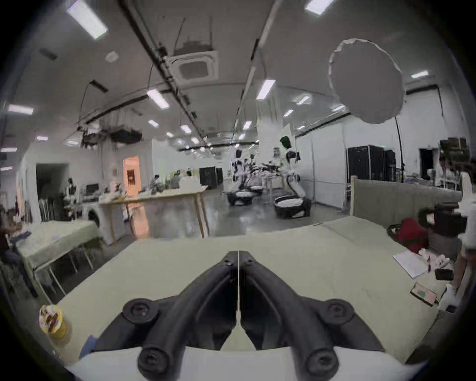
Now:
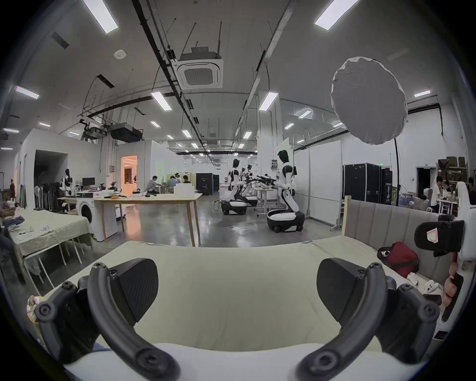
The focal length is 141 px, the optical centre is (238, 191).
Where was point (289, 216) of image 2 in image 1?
[296, 202]
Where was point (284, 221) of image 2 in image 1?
[292, 207]
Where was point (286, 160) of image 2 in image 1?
[289, 146]
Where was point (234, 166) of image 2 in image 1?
[237, 156]
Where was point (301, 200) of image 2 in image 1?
[306, 186]
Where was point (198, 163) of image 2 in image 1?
[200, 158]
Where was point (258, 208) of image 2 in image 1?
[264, 197]
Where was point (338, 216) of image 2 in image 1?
[344, 200]
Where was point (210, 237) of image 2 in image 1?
[219, 229]
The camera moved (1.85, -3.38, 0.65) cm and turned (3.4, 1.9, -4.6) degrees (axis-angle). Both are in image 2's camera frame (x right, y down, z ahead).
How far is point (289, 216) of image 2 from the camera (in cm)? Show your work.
Same point in image 1: (296, 202)
Lens distortion: small
Corrected for the turn = (296, 202) rotated by (-3.4, -1.9, 4.6) degrees = (290, 215)
Disparity in x = 290 - 289 = 1 px, too small to triangulate
Depth ~ 240.4 cm
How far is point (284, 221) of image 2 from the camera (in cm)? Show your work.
Same point in image 1: (292, 207)
Lens distortion: small
Corrected for the turn = (292, 207) rotated by (-3.4, -1.9, 4.6) degrees = (285, 219)
Disparity in y = 219 - 221 = -2 px, too small to triangulate
Depth ~ 238.3 cm
